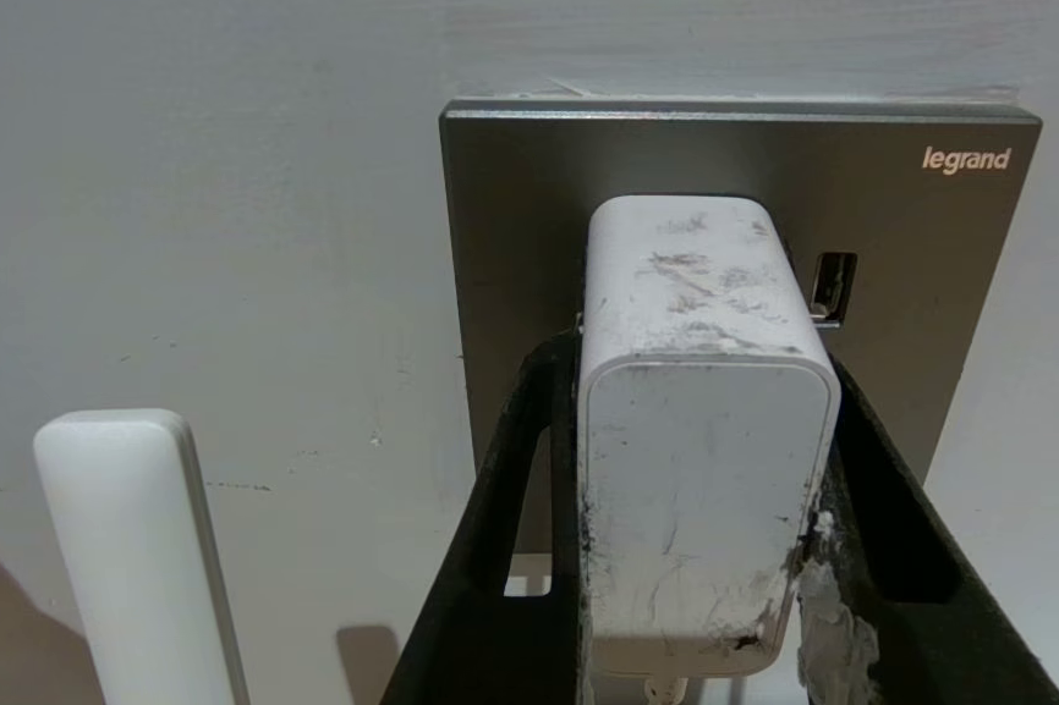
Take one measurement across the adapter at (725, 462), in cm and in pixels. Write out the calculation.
Real span ≈ 2.9 cm
Edge pixels: (577, 462), (826, 462)
Span in the image = 826 - 577 = 249 px
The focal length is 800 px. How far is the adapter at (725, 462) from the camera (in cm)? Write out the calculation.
Distance = focal length * real span / span in the image = 800 * 2.9 / 249 = 9.3 cm
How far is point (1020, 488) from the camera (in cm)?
16.4
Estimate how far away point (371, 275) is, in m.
0.13
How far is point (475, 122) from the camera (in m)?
0.11
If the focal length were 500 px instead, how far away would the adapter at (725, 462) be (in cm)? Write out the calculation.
Distance = focal length * real span / span in the image = 500 * 2.9 / 249 = 5.8 cm
